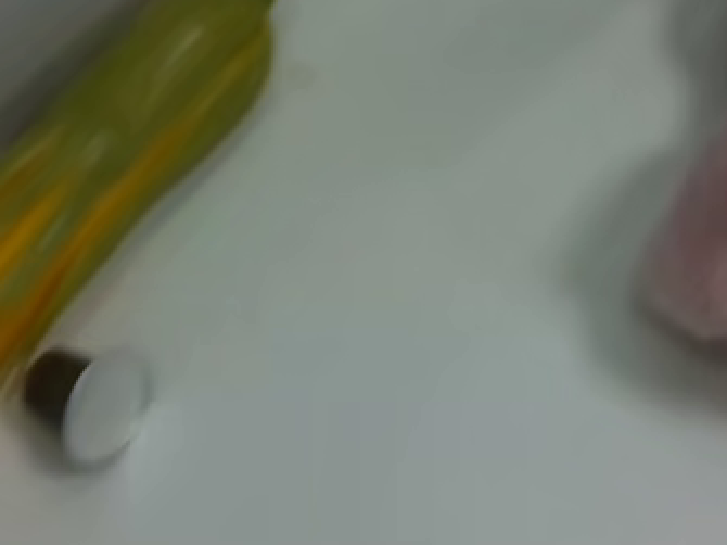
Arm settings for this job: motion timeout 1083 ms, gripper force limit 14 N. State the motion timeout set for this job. 1083 ms
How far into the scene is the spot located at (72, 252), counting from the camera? 0.429 metres
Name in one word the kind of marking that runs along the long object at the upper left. streaks
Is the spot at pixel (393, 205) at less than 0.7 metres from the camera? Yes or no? Yes
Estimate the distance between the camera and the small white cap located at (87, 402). 0.417 metres
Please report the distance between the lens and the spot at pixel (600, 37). 0.470 metres
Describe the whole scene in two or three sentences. A pale, plain surface fills most of this blurry view. A long, shiny object lies diagonally at the upper left, with a small two-tone piece, dark at one end and white at the other, below it. Something soft-looking is partly visible at the right edge.
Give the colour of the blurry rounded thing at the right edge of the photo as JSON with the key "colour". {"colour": "pink"}
